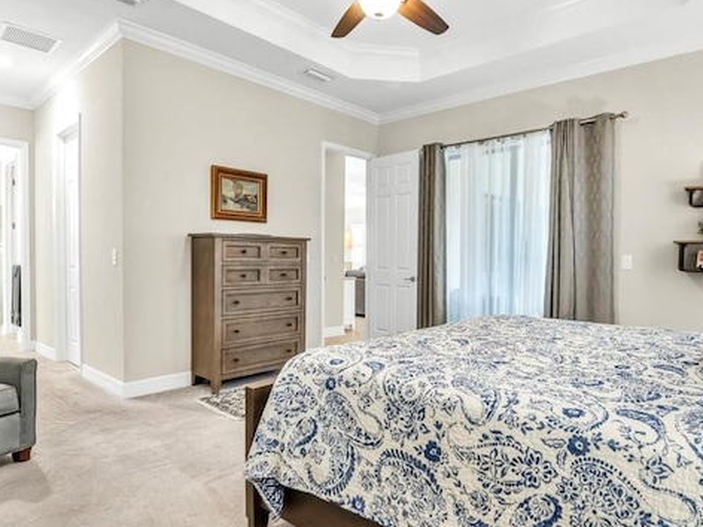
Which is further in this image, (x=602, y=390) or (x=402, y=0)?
(x=402, y=0)

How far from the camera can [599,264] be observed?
3690 millimetres

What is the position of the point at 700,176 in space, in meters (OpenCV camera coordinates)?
(2.62, -0.65, 3.33)

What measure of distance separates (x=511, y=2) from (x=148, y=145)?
9.79 ft

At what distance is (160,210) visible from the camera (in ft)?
12.6

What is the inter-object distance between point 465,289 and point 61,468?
11.4 feet

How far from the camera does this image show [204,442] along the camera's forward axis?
277 centimetres

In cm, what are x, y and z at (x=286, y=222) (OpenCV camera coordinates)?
(-63, -40, 472)

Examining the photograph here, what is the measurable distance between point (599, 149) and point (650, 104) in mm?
488

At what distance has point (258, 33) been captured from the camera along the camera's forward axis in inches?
148

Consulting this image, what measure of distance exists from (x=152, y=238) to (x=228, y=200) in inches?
29.7

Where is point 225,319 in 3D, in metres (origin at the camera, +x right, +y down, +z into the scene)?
(-0.98, 0.45, 3.74)

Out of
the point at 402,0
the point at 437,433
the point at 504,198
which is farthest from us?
the point at 504,198

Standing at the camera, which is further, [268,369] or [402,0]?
[268,369]

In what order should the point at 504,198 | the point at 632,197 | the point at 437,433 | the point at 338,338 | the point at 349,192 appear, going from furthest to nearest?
the point at 349,192 > the point at 338,338 > the point at 504,198 > the point at 632,197 > the point at 437,433

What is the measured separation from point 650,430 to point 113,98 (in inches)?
159

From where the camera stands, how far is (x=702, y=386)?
1315 mm

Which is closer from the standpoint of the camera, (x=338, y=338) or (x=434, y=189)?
(x=434, y=189)

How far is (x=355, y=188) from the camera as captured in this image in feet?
35.4

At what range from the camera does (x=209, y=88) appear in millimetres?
4145

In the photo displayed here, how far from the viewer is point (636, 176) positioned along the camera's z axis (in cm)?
362

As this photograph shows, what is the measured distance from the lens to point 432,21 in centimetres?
288

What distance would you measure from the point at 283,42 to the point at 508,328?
2953 millimetres
